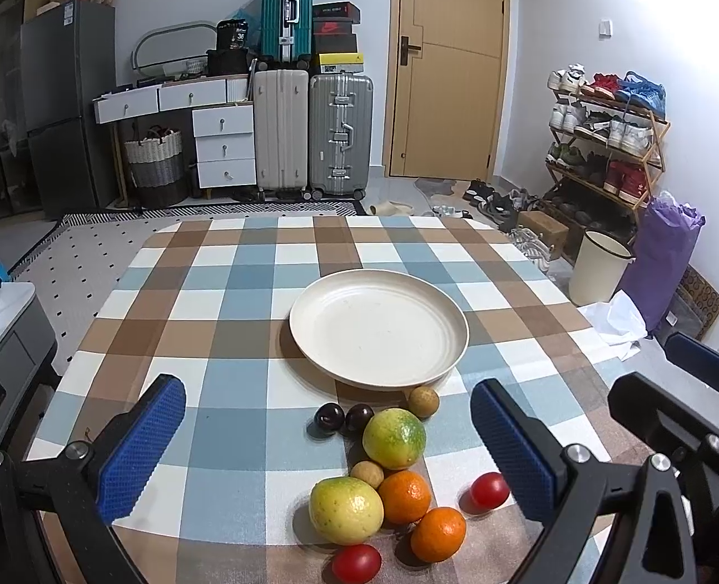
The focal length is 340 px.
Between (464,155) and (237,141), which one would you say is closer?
(237,141)

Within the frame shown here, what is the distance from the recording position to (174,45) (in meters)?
1.533

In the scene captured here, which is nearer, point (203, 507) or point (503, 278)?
point (203, 507)

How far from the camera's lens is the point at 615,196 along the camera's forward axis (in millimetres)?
1178

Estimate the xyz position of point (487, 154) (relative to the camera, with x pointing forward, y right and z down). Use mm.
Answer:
(2458, 1047, -1081)

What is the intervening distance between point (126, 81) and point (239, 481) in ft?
8.378

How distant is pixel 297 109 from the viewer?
5.318 feet

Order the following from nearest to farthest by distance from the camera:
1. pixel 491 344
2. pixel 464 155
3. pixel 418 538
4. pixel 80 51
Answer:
pixel 418 538, pixel 491 344, pixel 80 51, pixel 464 155

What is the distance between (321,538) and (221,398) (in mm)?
160

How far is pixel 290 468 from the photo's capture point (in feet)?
0.805

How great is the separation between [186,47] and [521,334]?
2.369m

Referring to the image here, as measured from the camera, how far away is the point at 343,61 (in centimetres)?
160.6

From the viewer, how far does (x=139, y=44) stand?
4.710ft

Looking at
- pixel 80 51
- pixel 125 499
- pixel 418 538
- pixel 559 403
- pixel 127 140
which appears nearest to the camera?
pixel 125 499

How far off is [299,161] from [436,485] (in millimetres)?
1839

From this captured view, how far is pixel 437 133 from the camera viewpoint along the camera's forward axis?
230.2 centimetres

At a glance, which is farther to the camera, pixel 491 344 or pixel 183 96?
pixel 183 96

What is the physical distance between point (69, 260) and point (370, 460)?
1731 millimetres

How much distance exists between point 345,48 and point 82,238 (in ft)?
5.968

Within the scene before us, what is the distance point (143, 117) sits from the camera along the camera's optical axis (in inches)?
65.77

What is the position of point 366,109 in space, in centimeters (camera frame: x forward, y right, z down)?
(167.7, 5.7, -99.1)

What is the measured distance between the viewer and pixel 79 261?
121.3 cm

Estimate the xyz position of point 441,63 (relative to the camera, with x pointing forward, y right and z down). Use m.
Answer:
(1.978, 0.623, -1.599)
